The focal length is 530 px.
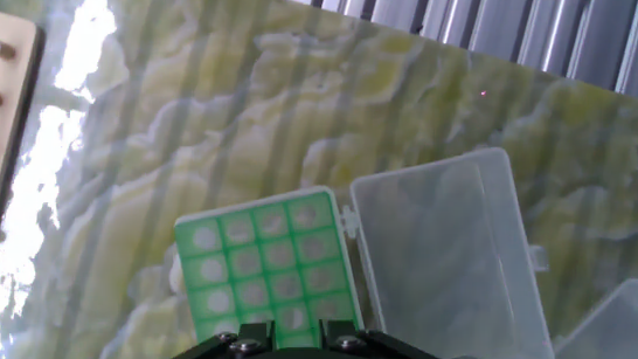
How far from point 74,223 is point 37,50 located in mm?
137

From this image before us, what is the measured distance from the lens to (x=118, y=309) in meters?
0.406

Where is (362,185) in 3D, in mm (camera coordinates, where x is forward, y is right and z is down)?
(409, 34, 5)

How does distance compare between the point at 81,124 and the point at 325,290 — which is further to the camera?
the point at 81,124

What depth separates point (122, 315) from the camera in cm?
40.6

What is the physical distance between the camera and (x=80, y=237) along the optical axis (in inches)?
15.99

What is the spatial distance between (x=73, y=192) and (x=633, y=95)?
1.449 ft

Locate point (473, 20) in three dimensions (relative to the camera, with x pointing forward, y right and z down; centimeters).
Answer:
(41.7, 12.1, -12.4)

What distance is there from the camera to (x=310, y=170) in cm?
41.0

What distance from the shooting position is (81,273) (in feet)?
1.331

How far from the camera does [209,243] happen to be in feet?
0.888

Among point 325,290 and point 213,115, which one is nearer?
point 325,290

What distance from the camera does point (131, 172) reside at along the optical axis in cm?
40.8

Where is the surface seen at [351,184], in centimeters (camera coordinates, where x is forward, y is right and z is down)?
(40.9, 2.5, 0.4)

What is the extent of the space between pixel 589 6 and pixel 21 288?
19.36 inches

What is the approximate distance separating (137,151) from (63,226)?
0.266 ft

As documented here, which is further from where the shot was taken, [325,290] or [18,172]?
[18,172]

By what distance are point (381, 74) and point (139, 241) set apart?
8.98 inches

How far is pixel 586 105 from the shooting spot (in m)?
0.413

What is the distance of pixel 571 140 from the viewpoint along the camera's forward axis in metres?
0.413

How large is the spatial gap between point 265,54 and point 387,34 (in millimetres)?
96
